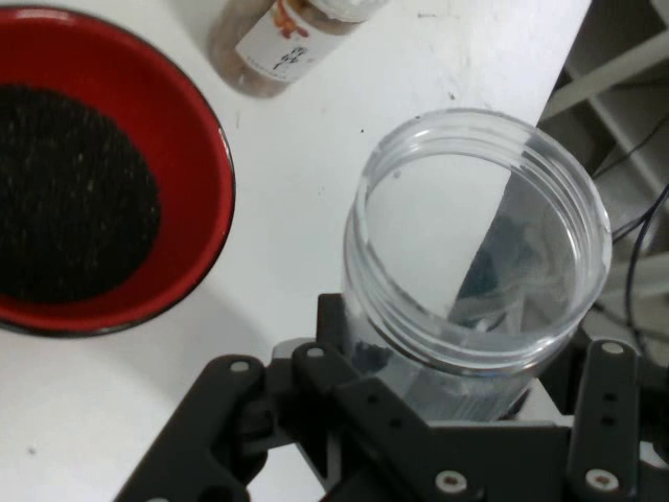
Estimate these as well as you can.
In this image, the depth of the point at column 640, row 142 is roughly 129.6 cm.
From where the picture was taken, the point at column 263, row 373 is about 14.0 cm away.
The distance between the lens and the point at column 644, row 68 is 111.6 cm.
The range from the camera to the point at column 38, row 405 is 30.9 cm.
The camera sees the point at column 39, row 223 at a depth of 29.1 cm.
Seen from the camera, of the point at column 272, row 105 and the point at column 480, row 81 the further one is the point at column 480, row 81.
